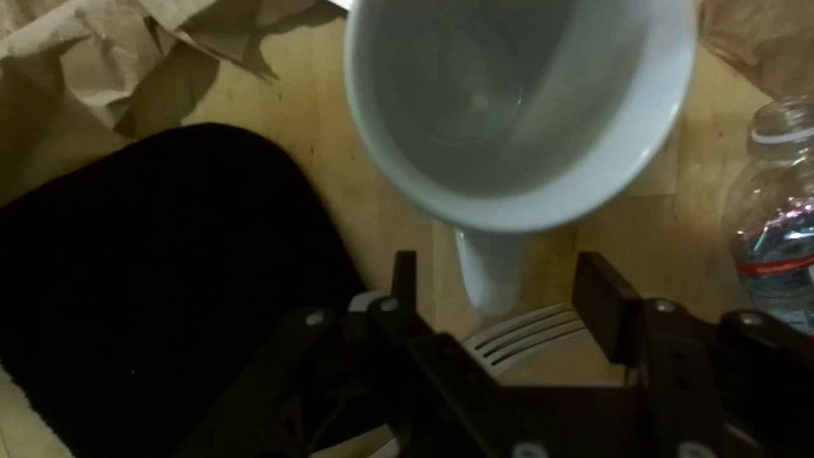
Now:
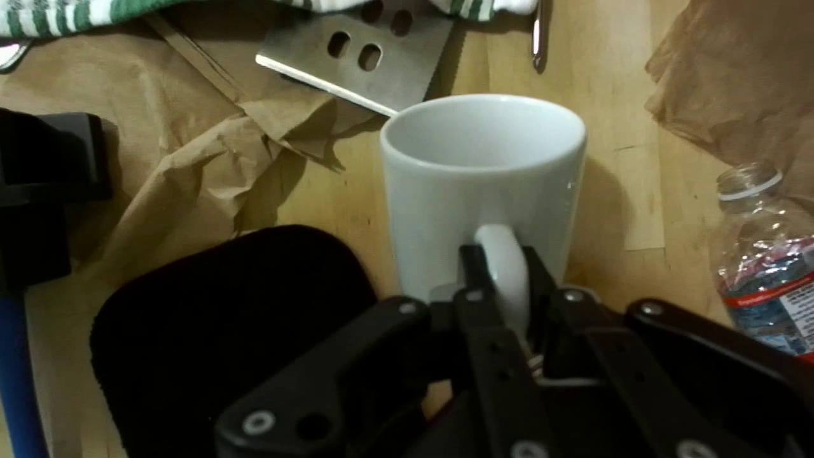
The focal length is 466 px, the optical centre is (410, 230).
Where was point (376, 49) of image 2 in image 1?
out of view
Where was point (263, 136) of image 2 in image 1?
[147, 18]
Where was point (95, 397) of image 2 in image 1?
out of view
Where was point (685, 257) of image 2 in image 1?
[695, 208]
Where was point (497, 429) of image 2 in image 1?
on the gripper
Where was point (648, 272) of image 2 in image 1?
[650, 224]
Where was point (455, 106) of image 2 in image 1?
out of view
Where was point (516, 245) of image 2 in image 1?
moved
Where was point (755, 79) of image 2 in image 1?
out of view
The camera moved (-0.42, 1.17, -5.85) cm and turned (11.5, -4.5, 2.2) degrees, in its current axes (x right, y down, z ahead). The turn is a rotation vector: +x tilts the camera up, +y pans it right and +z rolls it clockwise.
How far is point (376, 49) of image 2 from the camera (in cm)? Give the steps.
Match in image 1: out of view, so can't triangulate
Depth by eye ≈ 24.5 cm
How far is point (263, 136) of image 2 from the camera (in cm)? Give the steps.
Match in image 1: (147, 18)
Lens distortion: small
Without the rotation = (147, 18) rotated by (-11.5, 4.5, -2.2) degrees = (202, 137)
Parallax in x = 202 − 263 = -61 px
Pixels from centre = 202 − 410 = -208 px
Depth = (focal length × move right − pixels from centre × move ahead) ÷ parallax = (466 × (-0.42) − (-208) × (-5.85)) ÷ (-61) = (-195.72 − 1216.8) ÷ (-61) = -1412.52 ÷ (-61) = 23.2 cm
